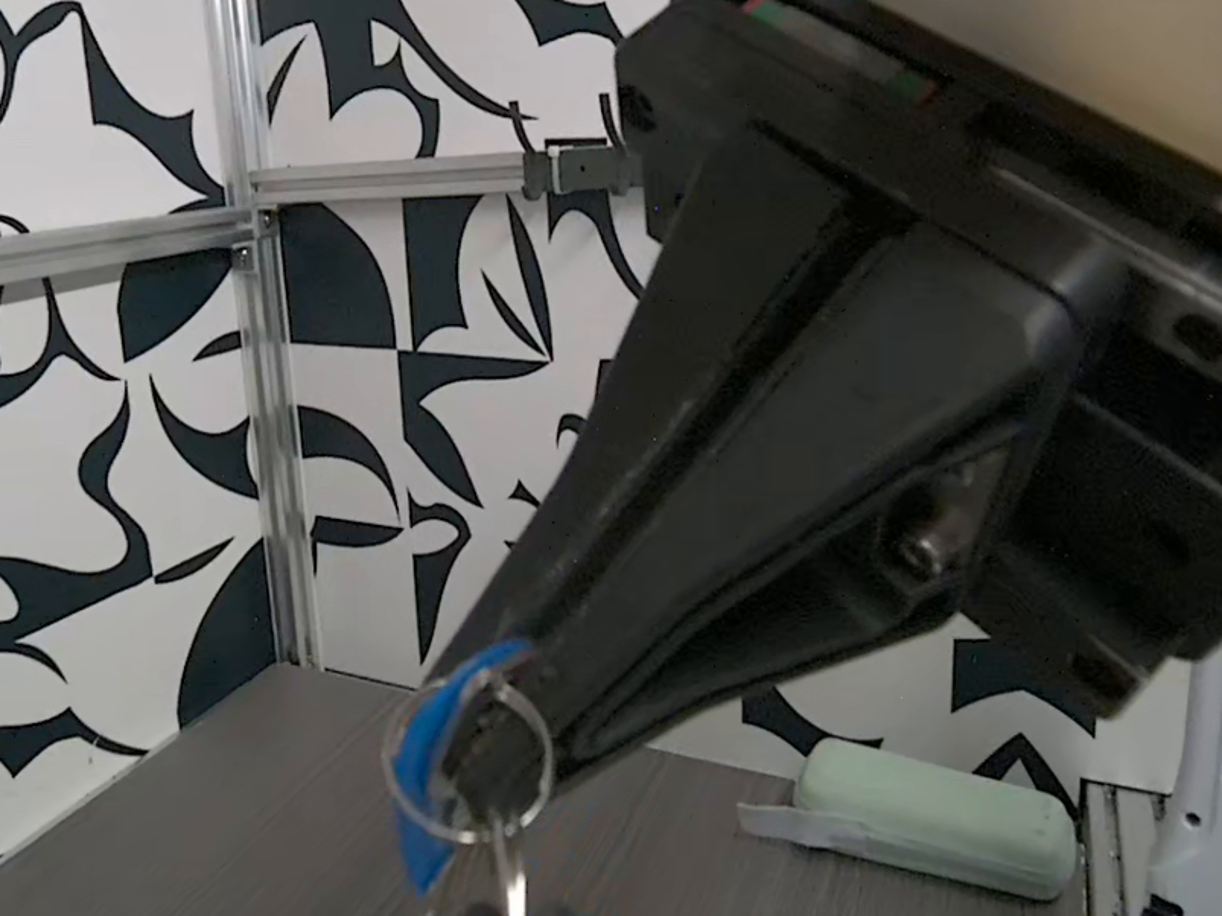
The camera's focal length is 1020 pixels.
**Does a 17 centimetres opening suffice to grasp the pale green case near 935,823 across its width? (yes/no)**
yes

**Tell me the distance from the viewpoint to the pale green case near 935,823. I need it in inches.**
26.4 inches

